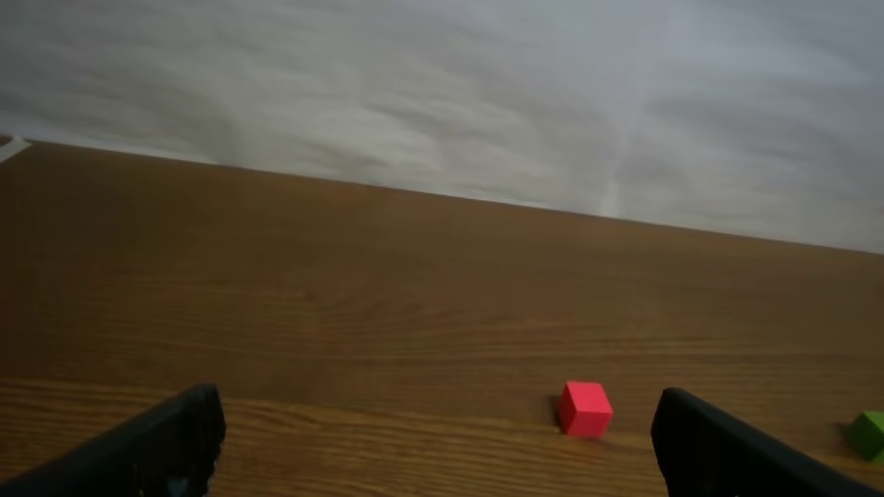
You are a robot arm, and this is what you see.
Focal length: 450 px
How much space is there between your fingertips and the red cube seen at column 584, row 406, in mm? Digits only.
243
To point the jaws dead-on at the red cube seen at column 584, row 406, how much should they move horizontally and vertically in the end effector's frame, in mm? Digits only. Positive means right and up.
(94, -157)
